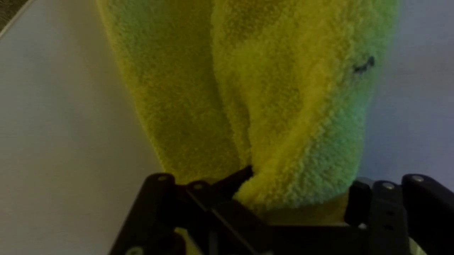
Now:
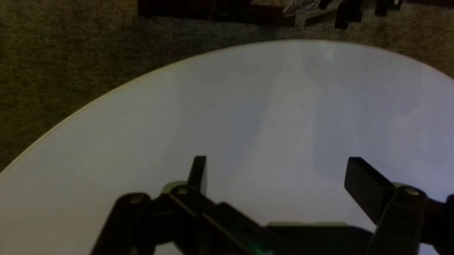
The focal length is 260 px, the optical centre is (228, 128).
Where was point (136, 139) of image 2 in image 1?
[28, 207]
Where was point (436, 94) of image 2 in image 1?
out of view
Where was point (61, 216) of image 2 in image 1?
out of view
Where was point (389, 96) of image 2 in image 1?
out of view
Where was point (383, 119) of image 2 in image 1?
out of view
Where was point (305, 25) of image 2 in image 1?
out of view
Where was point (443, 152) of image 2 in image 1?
out of view
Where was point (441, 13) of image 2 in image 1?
out of view
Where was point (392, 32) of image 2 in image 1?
out of view
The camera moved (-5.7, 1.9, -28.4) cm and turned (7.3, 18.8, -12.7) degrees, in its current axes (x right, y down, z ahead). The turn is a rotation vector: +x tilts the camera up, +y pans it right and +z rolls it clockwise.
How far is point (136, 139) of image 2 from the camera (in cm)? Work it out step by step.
Match in image 1: (28, 207)
Lens distortion: small
Without the rotation = (28, 207) rotated by (-7.3, -18.8, 12.7) degrees = (-209, 207)
Disparity in x = -209 - 136 = -345 px
Pixels from centre = -209 - 228 = -437 px
Depth = (focal length * move right - pixels from centre * move ahead) / disparity = (260 * (-5.7) - (-437) * (-28.4)) / (-345) = (-1482 - 12410.8) / (-345) = -13892.8 / (-345) = 40.3 cm
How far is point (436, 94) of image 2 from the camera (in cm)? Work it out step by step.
Match in image 1: out of view, so can't triangulate
Estimated depth: about 47.3 cm
